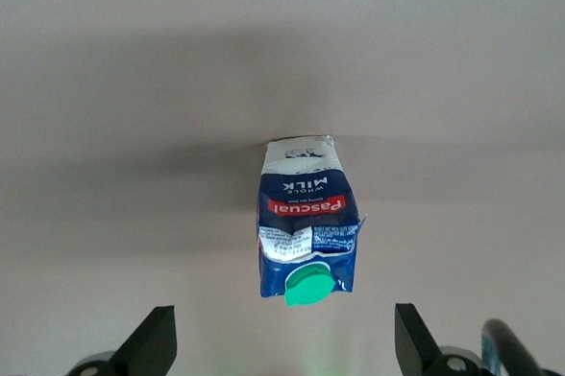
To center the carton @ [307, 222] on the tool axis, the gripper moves 1 cm right and 2 cm up.
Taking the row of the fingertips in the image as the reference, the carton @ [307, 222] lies above it.
